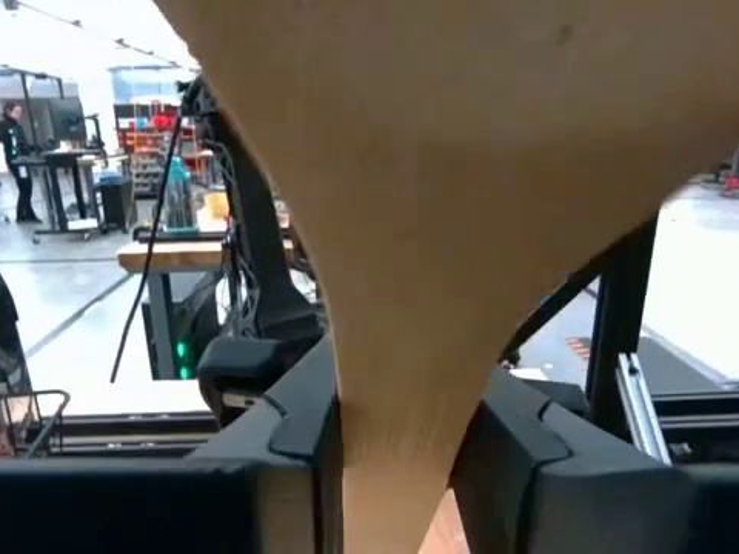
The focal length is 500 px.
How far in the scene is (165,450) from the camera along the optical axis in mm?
539

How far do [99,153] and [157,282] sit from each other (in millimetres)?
3539

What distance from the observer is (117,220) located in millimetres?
4552

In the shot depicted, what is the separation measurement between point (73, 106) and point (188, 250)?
372.4 centimetres

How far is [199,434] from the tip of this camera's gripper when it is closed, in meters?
0.527

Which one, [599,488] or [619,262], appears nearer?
[599,488]

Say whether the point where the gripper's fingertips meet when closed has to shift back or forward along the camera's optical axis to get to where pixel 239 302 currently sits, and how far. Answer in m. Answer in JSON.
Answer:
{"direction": "forward", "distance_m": 0.381}

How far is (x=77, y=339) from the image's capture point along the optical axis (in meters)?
2.616

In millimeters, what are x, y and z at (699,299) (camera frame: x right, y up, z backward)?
(1887, -128, -2915)

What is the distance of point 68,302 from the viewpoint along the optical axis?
10.056ft

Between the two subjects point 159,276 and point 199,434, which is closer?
point 199,434

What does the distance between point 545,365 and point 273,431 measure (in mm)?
708

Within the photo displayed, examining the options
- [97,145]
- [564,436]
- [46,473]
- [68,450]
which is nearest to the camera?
[46,473]

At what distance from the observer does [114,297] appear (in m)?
3.235

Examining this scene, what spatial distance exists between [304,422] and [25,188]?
207.81 inches

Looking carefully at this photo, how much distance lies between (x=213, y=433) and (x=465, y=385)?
1.853 feet

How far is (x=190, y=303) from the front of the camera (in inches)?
68.14

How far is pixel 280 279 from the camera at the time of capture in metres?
0.489

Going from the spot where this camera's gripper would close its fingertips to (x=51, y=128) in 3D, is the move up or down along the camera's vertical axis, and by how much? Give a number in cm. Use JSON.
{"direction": "up", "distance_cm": 133.7}

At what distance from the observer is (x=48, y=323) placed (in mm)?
2727

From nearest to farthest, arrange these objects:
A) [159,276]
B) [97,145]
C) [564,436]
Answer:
[564,436] → [159,276] → [97,145]

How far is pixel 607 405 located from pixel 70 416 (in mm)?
622

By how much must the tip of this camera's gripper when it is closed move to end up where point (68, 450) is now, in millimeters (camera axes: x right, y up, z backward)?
(-342, -174, -427)

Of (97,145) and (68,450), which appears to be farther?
(97,145)

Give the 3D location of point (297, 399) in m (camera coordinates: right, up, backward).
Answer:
(-0.011, -0.018, -0.074)

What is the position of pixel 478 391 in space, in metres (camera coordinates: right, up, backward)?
(0.017, -0.018, -0.077)

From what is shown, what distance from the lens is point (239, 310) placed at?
1.600 feet
